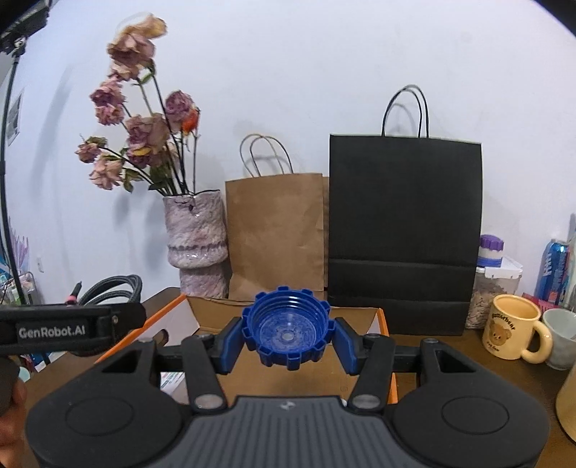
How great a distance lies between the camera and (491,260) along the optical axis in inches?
13.94

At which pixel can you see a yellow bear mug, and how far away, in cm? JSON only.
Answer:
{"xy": [511, 331], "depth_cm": 29.0}

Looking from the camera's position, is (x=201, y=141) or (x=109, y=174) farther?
(x=201, y=141)

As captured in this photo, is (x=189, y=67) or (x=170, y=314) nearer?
(x=170, y=314)

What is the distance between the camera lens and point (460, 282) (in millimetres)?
370

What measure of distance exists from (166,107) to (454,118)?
519mm

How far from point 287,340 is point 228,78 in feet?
1.924

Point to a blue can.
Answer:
[551,270]

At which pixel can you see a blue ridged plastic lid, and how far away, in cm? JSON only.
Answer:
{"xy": [287, 333], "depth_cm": 14.0}

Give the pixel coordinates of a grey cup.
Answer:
(562, 335)

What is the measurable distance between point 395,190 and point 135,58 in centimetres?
43.2

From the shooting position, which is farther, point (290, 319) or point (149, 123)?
point (149, 123)

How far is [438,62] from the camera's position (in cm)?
35.8

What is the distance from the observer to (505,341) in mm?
299

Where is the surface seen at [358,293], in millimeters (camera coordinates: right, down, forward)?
(115, 55, 431)

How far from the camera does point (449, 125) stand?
398 mm

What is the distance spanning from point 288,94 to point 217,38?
0.258 metres

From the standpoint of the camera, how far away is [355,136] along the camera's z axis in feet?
1.225

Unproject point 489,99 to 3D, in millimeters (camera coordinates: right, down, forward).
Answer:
(402, -322, 347)

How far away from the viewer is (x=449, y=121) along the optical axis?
39.6cm

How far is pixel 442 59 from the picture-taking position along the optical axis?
35.2cm
